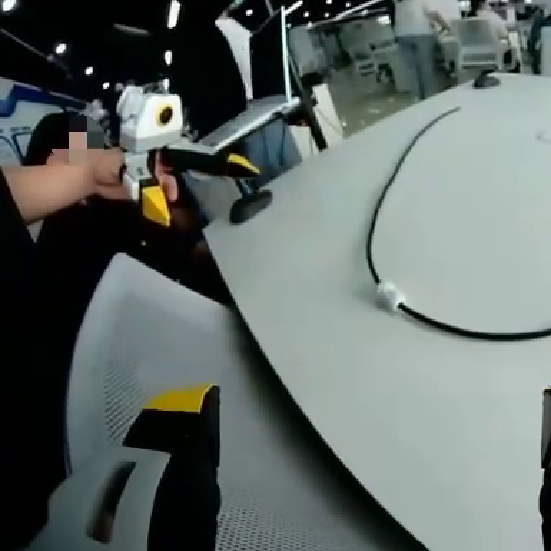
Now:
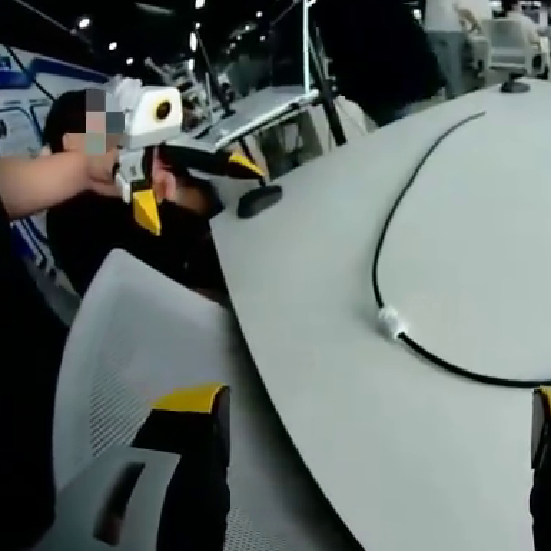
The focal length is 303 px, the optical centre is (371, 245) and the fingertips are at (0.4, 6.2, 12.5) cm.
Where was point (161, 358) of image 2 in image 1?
[170, 356]
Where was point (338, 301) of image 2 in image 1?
[336, 283]
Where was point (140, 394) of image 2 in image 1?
[153, 390]
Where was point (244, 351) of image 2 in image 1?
[251, 344]
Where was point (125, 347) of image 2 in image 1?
[134, 350]
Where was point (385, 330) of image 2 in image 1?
[385, 303]
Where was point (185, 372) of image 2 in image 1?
[195, 368]
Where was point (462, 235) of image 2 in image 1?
[448, 214]
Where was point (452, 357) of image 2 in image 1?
[450, 320]
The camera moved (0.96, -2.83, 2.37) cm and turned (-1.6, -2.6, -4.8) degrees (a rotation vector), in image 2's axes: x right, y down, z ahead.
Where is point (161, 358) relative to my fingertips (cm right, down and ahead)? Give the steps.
In image 1: (170, 356)
Lens distortion: too large to triangulate
Estimated depth ≈ 24.3 cm
Right of the camera ≈ -21.8 cm
Down from the camera ≈ 11.8 cm
Offset = (right, down, depth) - fingertips = (-21.8, 11.8, 24.3) - (0.4, 6.2, 12.5) = (-22.2, 5.6, 11.8) cm
Between the fingers? no
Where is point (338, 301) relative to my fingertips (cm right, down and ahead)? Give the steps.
In image 1: (336, 283)
Lens distortion: small
With the camera's turn undone = (336, 283) rotated by (1.6, 2.6, 4.8) degrees = (347, 272)
Parallax in y = 272 - 301 = -29 px
Pixels from centre = 272 - 245 = 27 px
Depth = (focal length · move down - pixels from centre · move ahead) / parallax = (303 · (-2.83) - 27 · 2.37) / (-29) = (-857.49 - 63.99) / (-29) = -921.48 / (-29) = 31.8 cm
Right of the camera = (x - centre x) · depth / focal length = (338 - 371) · 31.8 / 303 = -3.5 cm
Down from the camera = (y - centre y) · depth / focal length = (301 - 245) · 31.8 / 303 = 5.9 cm
Offset = (right, down, depth) - fingertips = (-3.5, 5.9, 31.8) - (0.4, 6.2, 12.5) = (-3.9, -0.3, 19.3) cm
Between the fingers? no
